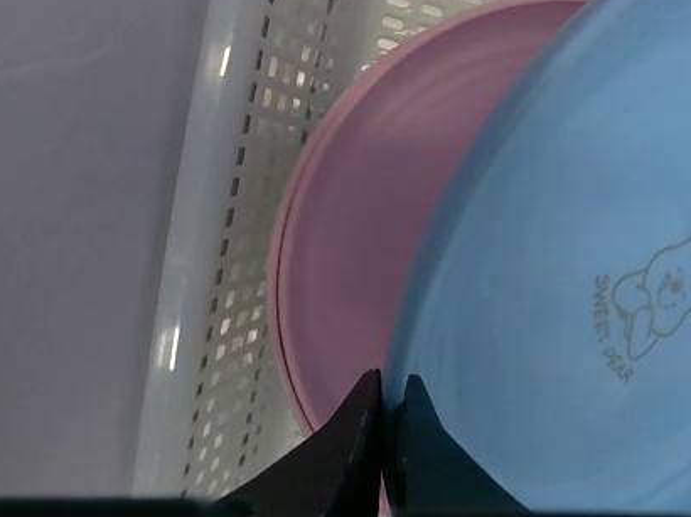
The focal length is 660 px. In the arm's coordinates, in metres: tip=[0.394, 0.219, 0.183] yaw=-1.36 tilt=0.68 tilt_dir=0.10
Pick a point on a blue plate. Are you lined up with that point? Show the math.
Blue plate: at (688, 234)
Where the gripper would land, going straight down: (383, 304)
Offset right in the image ≈ 0.080 m
Offset up in the image ≈ 0.031 m
Image right, in the arm's axes = (cos(yaw), sin(yaw)) = (cos(-1.36), sin(-1.36)) = (0.209, -0.978)
Image up, in the arm's axes = (-sin(yaw), cos(yaw)) = (0.978, 0.209)
Move = offset right × image right + offset up × image up = 0.080 × (0.209, -0.978) + 0.031 × (0.978, 0.209) = (0.047, -0.072) m
New position = tip + move = (0.394, 0.219) + (0.047, -0.072) = (0.441, 0.147) m
Length of the move = √(0.047² + (-0.072)²) = 0.086 m
Lined up (within 0.02 m)? 0.086 ≥ 0.02, so no
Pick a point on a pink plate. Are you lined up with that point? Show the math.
Pink plate: at (374, 167)
Where the gripper would land, going straight down: (383, 304)
Offset right in the image ≈ -0.003 m
Offset up in the image ≈ 0.048 m
Image right, in the arm's axes = (cos(yaw), sin(yaw)) = (cos(-1.36), sin(-1.36)) = (0.209, -0.978)
Image up, in the arm's axes = (-sin(yaw), cos(yaw)) = (0.978, 0.209)
Move = offset right × image right + offset up × image up = -0.003 × (0.209, -0.978) + 0.048 × (0.978, 0.209) = (0.046, 0.013) m
New position = tip + move = (0.394, 0.219) + (0.046, 0.013) = (0.440, 0.232) m
Length of the move = √(0.046² + 0.013²) = 0.048 m
Lined up (within 0.02 m)? 0.048 ≥ 0.02, so no
